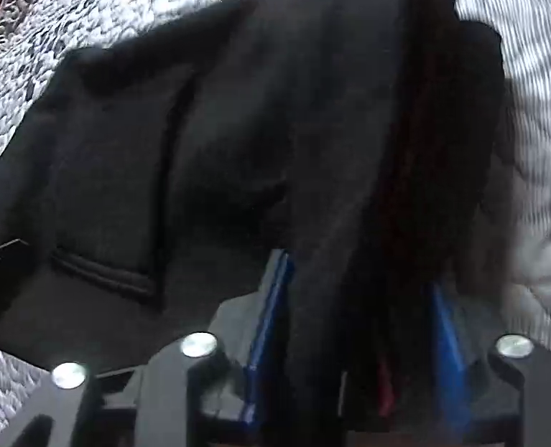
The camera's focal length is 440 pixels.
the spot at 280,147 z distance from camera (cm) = 13.6
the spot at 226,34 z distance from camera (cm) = 16.4
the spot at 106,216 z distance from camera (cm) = 19.3
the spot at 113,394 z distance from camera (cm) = 7.6
